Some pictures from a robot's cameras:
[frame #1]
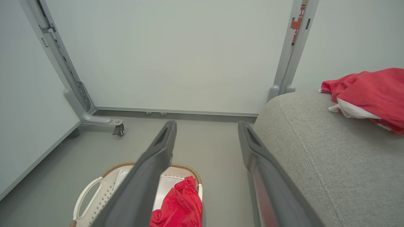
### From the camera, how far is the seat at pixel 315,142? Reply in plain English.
Roughly 10.7 in from the viewpoint.

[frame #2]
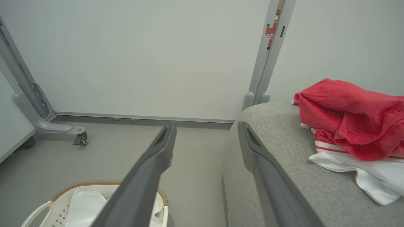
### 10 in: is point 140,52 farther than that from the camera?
yep

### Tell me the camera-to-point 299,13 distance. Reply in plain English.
Depth: 19.7 in.

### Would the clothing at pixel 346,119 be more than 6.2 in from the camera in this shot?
yep

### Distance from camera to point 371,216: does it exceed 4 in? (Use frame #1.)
yep

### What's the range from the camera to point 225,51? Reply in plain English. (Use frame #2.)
Estimated at 23.0 in.

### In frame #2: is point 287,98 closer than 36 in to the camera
yep

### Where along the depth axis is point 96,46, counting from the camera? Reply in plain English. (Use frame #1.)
Estimated at 26.8 in.

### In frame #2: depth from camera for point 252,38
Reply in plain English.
About 22.0 in from the camera.

